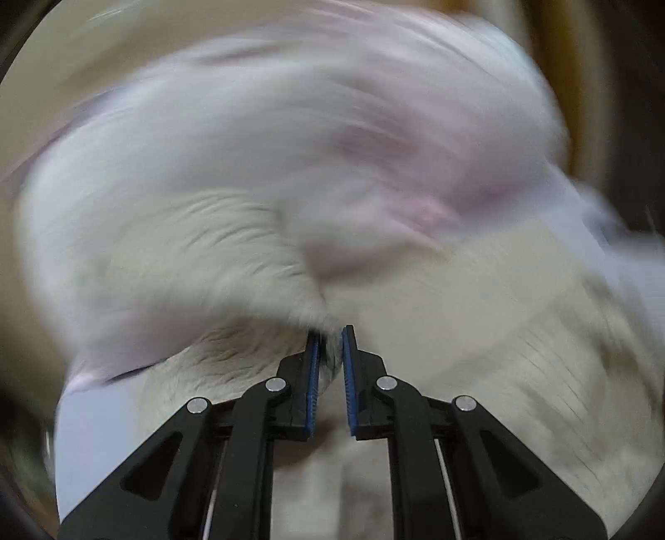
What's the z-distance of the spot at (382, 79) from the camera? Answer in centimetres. 26.1
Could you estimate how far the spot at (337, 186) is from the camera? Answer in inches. 9.8
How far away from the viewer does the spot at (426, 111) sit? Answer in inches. 10.3
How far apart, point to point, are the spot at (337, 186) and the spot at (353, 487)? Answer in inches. 10.3
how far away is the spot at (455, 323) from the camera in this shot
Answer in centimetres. 21.2
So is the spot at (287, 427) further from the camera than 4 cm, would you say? Yep.
